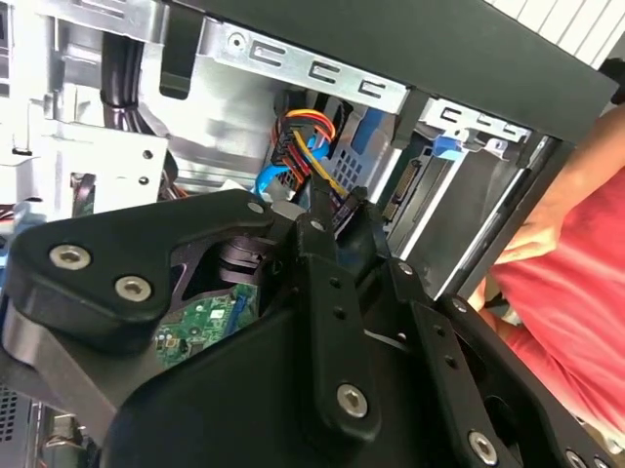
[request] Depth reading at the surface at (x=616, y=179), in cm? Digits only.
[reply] 61.0
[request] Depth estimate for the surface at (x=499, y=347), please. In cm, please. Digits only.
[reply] 10.5
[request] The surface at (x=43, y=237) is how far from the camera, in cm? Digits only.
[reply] 6.9
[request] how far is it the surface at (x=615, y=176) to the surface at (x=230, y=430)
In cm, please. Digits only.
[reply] 75.7
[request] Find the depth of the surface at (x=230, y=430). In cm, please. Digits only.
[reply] 5.7
